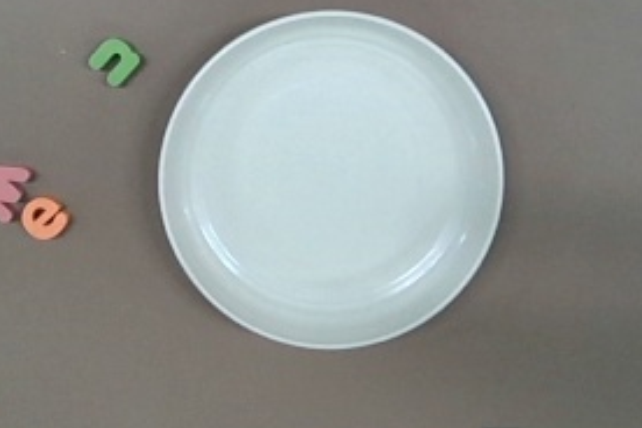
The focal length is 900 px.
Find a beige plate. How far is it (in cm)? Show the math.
Position in the image: (329, 175)
Opposite edges: (159, 180), (503, 180)
Span in the image = 503 - 159 = 344 px
Physical span ~ 19.9 cm
Distance = focal length * physical span / span in the image = 900 * 19.9 / 344 = 52.1 cm
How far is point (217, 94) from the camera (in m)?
0.521
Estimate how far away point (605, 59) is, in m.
0.532
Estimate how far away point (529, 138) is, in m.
0.538
